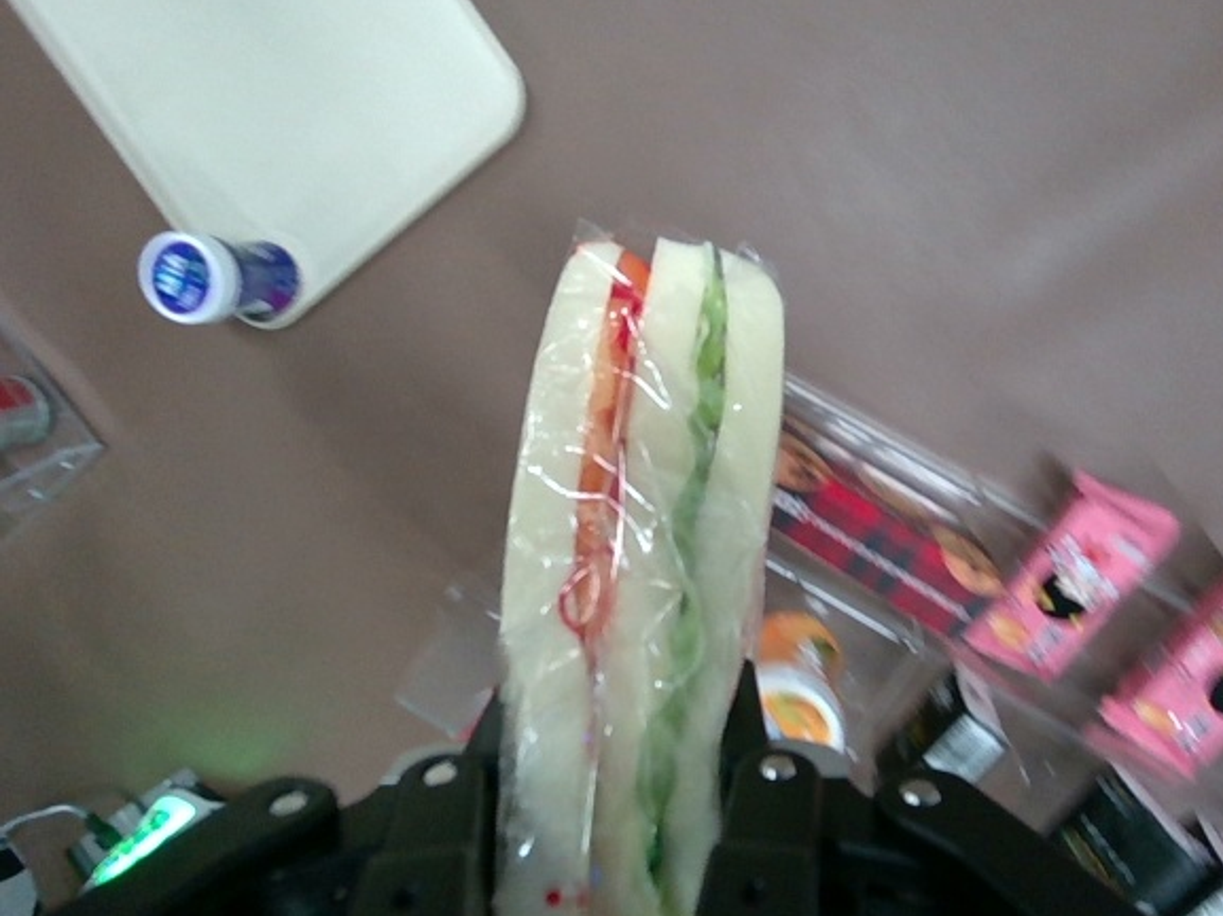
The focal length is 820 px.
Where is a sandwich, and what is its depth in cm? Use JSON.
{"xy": [636, 543], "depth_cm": 13.8}
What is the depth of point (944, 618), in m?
0.420
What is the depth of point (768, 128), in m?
0.503
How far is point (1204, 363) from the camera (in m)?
0.482
